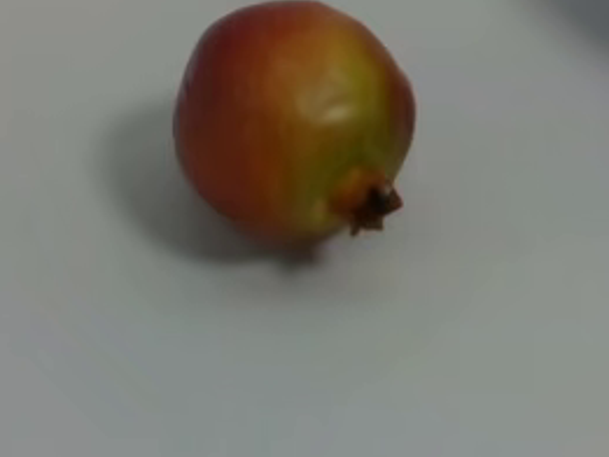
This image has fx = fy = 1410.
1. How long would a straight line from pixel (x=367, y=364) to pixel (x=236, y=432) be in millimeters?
42
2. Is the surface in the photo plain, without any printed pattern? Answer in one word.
Yes
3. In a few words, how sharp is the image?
Soft and slightly blurry
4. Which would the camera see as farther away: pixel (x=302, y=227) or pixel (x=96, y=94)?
pixel (x=96, y=94)
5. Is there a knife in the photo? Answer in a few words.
No, there's no knife
